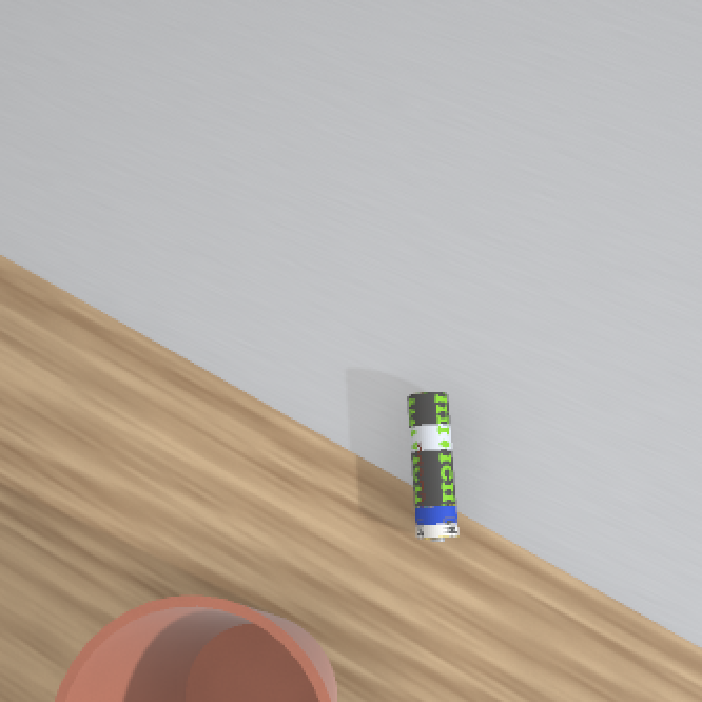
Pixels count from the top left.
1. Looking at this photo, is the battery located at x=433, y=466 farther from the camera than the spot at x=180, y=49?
No
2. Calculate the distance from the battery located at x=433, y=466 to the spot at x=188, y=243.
13.0 centimetres
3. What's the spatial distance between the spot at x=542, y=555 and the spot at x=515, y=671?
4.0 centimetres
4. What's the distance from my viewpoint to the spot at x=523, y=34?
33.2 centimetres
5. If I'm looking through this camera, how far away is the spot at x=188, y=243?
33.3 centimetres
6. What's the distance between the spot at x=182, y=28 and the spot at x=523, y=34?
13.5 centimetres
